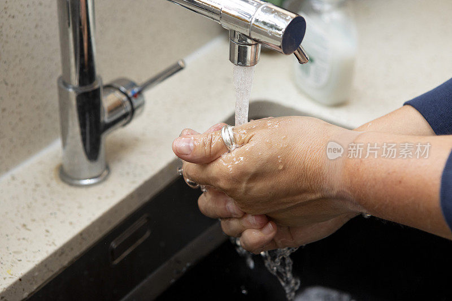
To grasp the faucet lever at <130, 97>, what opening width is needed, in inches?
Around 1.5 inches across.

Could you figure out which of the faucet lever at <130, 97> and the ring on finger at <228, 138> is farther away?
The faucet lever is the more distant one.

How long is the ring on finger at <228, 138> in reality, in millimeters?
Probably 20 millimeters.

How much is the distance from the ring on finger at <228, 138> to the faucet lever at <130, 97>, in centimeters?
Looks like 14.2 centimeters.

